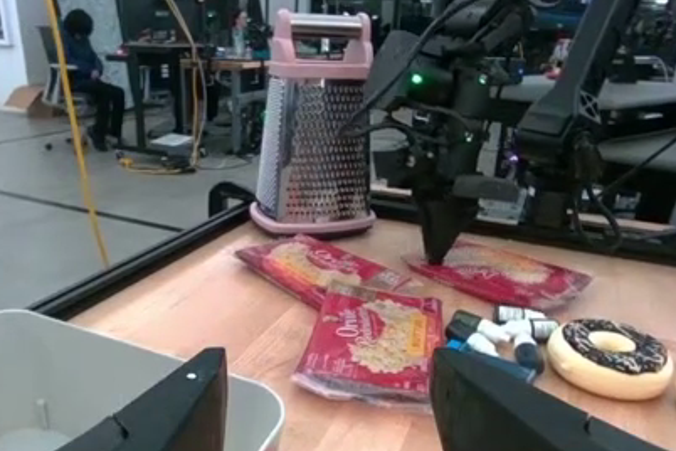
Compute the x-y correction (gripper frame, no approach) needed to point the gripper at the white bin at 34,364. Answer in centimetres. left by 15.2 centimeters / down by 10.3 centimeters
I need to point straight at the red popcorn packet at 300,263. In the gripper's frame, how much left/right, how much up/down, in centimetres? right by 1.2 centimeters / down by 12.6 centimeters
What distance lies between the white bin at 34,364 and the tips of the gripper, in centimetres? 25.9 centimeters
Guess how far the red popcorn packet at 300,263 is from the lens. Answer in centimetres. 55.5 centimeters
